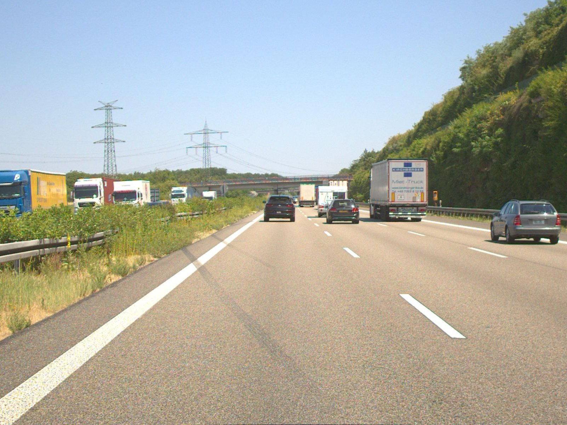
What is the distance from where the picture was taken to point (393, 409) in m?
8.83

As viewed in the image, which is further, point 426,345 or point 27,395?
point 426,345

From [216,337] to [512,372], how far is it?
373cm

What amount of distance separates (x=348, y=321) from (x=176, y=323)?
2098 millimetres

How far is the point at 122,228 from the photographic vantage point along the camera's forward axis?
29888mm

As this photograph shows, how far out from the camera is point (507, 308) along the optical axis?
54.7 ft

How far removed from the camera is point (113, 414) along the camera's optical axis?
860 cm

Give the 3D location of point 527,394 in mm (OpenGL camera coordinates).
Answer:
(1894, -1403, -9406)

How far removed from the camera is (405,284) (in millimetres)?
21311

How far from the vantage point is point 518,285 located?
68.4ft

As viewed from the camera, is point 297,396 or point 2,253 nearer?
point 297,396

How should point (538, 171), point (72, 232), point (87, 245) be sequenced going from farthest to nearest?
point (538, 171) > point (87, 245) > point (72, 232)

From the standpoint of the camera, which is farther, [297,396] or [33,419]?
[297,396]

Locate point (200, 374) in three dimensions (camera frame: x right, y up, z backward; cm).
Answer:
(-72, -139, -1055)

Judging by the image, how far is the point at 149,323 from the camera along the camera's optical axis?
14.5 metres

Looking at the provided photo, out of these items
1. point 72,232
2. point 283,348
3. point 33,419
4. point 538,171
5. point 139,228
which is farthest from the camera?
point 538,171

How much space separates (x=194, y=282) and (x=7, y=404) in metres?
12.8

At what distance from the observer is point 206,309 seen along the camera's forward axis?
54.1 ft

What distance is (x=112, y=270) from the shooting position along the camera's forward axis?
22854mm

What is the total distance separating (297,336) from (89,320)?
9.84ft

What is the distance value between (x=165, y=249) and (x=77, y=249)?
7518 millimetres

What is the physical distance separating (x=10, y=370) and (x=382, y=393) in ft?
11.4

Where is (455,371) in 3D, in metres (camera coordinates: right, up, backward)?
(1.52, -1.40, -10.76)
